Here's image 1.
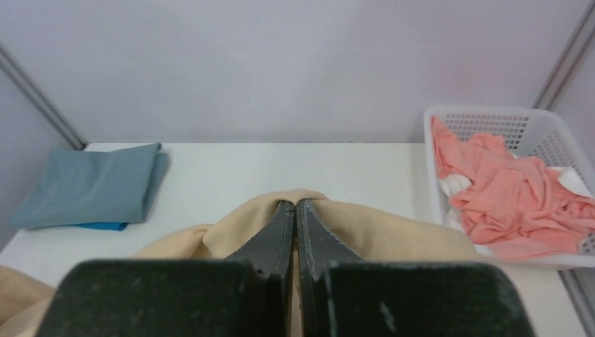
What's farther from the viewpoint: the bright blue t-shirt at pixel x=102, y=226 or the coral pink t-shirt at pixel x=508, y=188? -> the bright blue t-shirt
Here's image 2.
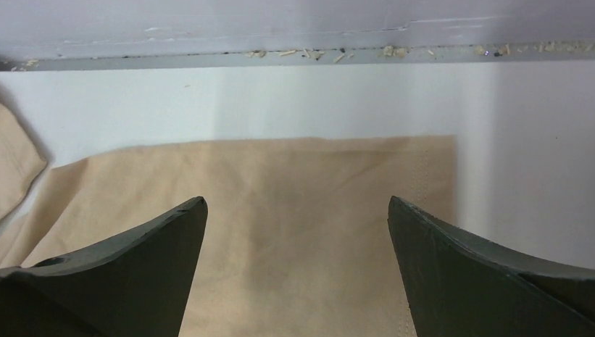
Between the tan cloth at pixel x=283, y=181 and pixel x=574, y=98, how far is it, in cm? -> 16.6cm
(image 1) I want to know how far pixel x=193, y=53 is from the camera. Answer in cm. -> 66.9cm
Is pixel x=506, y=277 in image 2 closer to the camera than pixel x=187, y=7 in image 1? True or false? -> true
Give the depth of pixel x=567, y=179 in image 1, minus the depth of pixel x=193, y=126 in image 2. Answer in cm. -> 31.5cm
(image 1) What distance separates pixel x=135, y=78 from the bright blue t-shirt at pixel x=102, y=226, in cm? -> 34.6cm
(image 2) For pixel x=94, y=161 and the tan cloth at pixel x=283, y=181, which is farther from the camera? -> pixel x=94, y=161
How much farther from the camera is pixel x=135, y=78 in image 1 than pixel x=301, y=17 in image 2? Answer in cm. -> 55.3cm
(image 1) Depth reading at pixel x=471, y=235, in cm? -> 53.8cm
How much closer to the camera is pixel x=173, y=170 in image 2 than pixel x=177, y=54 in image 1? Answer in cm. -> 46.7cm
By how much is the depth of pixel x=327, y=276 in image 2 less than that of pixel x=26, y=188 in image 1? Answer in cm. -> 62.0cm
